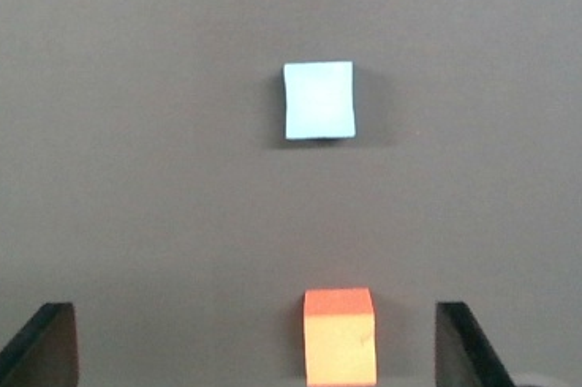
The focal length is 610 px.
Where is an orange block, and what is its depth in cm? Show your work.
Location: (340, 335)
Opposite edges: (304, 340), (375, 337)
Size in the image = √((375 - 304)² + (340 - 337)²) = 71 px
Actual size ≈ 6.2 cm
Distance = focal length × actual size / size in the image = 610 × 6.2 / 71 = 53.3 cm
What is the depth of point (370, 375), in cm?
53.5
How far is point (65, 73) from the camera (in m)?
0.581
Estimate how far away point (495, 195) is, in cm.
57.0
